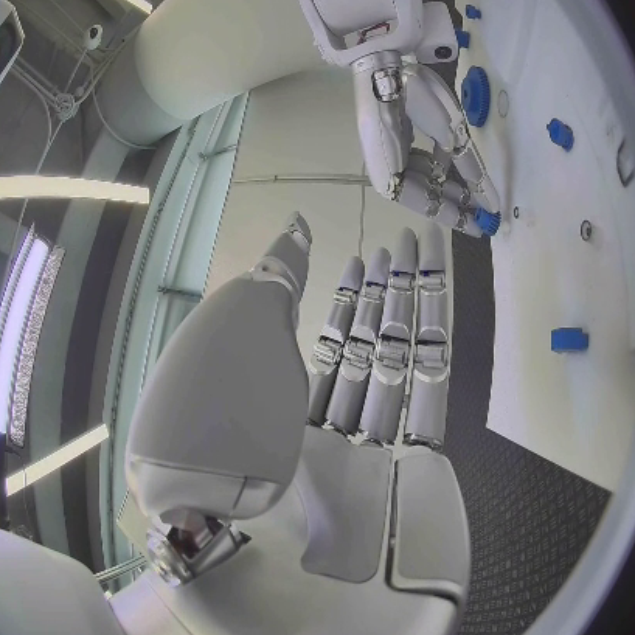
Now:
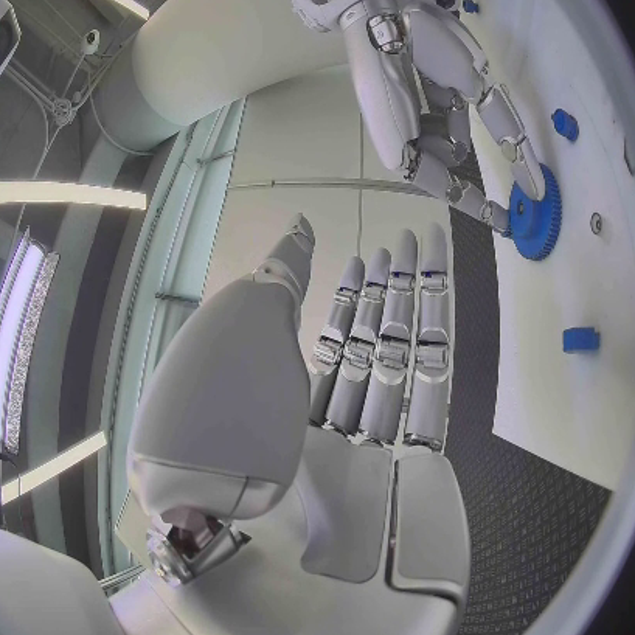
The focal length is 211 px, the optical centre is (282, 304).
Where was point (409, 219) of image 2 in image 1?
[408, 219]
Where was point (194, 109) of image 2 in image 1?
[197, 103]
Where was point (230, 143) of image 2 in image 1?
[233, 137]
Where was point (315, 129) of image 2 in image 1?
[318, 125]
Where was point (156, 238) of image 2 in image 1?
[158, 232]
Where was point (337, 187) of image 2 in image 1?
[340, 182]
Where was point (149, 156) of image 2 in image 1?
[152, 149]
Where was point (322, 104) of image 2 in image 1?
[325, 100]
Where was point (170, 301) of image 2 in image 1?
[171, 295]
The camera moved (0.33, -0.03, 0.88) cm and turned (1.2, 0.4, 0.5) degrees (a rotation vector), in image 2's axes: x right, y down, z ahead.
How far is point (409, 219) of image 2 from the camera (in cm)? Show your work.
Same point in image 1: (408, 219)
Lens distortion: too large to triangulate
Depth ~ 86.8 cm
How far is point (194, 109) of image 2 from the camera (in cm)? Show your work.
Same point in image 1: (197, 103)
Lens distortion: too large to triangulate
Depth ~ 125.4 cm
